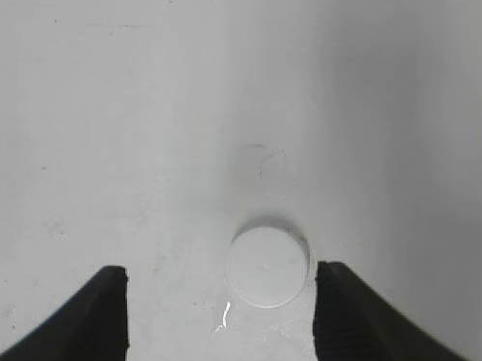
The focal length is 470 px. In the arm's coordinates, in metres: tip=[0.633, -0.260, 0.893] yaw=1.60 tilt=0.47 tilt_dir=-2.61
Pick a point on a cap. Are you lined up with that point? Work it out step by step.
Cap: pixel (269, 266)
Going straight down, the gripper lands at: (271, 249)
Gap right in the image ~ 0.000 m
Gap up in the image ~ -0.008 m
Image right, in the arm's axes = (cos(yaw), sin(yaw)) = (cos(1.60), sin(1.60)) = (-0.029, 1.000)
Image up, in the arm's axes = (-sin(yaw), cos(yaw)) = (-1.000, -0.029)
Move = gap right * image right + gap up * image up = 0.000 * (-0.029, 1.000) + (-0.008) * (-1.000, -0.029) = (0.008, 0.000) m
Goal = tip + move = (0.633, -0.260) + (0.008, 0.000) = (0.641, -0.260) m
Length of the move = sqrt(0.008**2 + 0.000**2) = 0.008 m
Lined up (within 0.02 m)? 0.008 < 0.02, so yes
